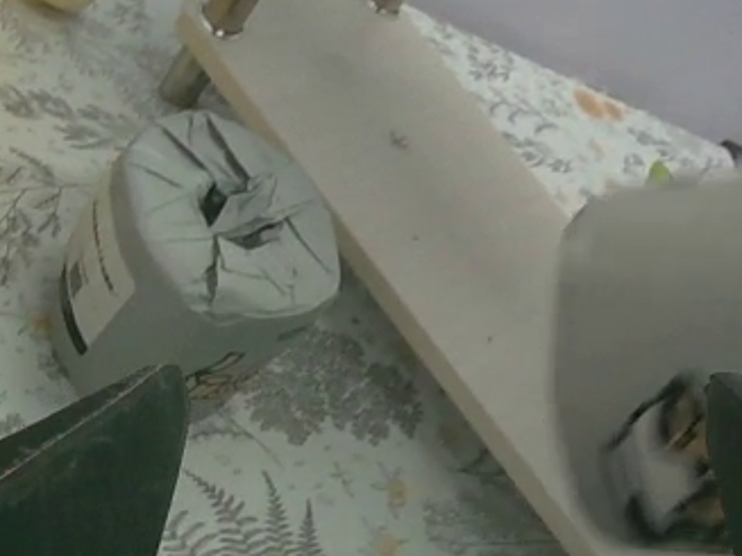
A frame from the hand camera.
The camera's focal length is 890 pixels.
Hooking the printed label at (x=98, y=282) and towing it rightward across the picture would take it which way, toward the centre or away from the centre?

Toward the centre

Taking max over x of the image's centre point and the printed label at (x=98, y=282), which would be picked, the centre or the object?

The centre

